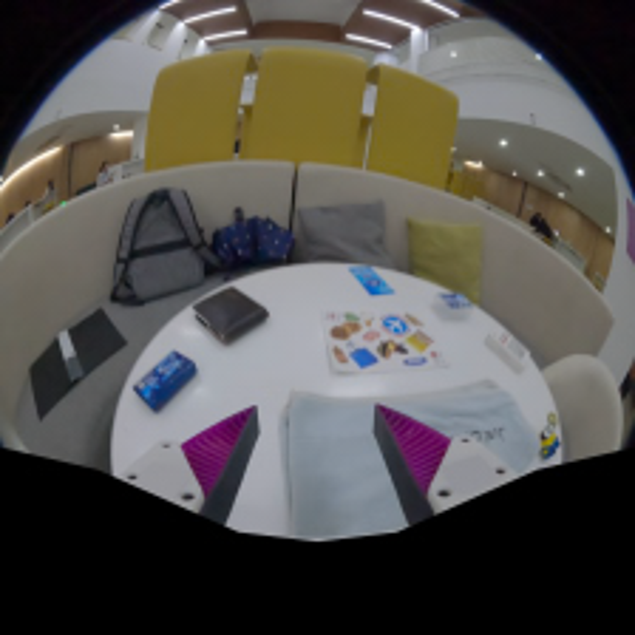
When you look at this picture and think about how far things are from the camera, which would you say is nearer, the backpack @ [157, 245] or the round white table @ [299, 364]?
The round white table

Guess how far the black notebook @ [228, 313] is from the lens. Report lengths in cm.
40.5 cm

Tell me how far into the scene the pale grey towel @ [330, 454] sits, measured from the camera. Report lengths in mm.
259 mm

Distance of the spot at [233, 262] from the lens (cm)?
96.1 cm

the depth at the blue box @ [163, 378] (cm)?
28.0 cm

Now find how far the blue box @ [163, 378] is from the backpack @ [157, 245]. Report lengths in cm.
77.4 cm

